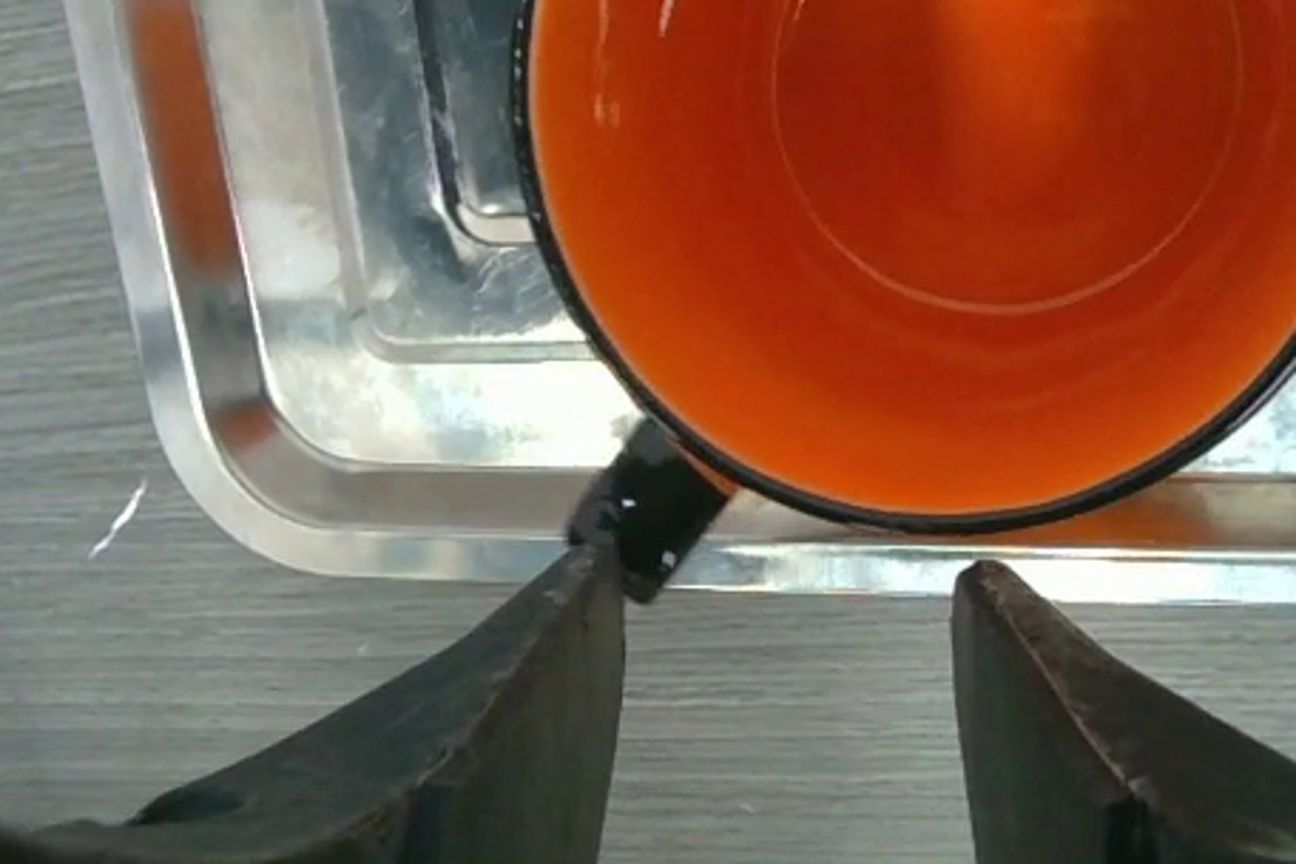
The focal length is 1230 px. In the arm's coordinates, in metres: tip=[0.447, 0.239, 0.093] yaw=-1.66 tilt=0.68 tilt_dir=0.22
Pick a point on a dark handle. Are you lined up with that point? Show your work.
Dark handle: pixel (652, 501)
Spot straight below the gripper: (891, 444)
Offset right in the picture ≈ -0.014 m
Offset up in the picture ≈ 0.012 m (as if seen from straight overhead; perspective puts the point's pixel below the landing spot)
Picture right, in the arm's axes = (cos(yaw), sin(yaw)) = (cos(-1.66), sin(-1.66)) = (-0.089, -0.996)
Picture up, in the arm's axes = (-sin(yaw), cos(yaw)) = (0.996, -0.089)
Move = offset right · picture right + offset up · picture up = -0.014 · (-0.089, -0.996) + 0.012 · (0.996, -0.089) = (0.013, 0.013) m
Target = tip + move = (0.447, 0.239) + (0.013, 0.013) = (0.460, 0.252) m
Length of the move = √(0.013² + 0.013²) = 0.018 m
Lined up (within 0.02 m)? 0.018 < 0.02, so yes
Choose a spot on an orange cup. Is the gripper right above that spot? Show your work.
Orange cup: pixel (970, 32)
Spot straight below the gripper: (891, 444)
Offset right in the picture ≈ 0.019 m
Offset up in the picture ≈ 0.065 m
Picture right, in the arm's axes = (cos(yaw), sin(yaw)) = (cos(-1.66), sin(-1.66)) = (-0.089, -0.996)
Picture up, in the arm's axes = (-sin(yaw), cos(yaw)) = (0.996, -0.089)
Move = offset right · picture right + offset up · picture up = 0.019 · (-0.089, -0.996) + 0.065 · (0.996, -0.089) = (0.063, -0.025) m
Target = tip + move = (0.447, 0.239) + (0.063, -0.025) = (0.510, 0.214) m
Length of the move = √(0.063² + (-0.025)²) = 0.068 m
Lined up (within 0.02 m)? 0.068 ≥ 0.02, so no
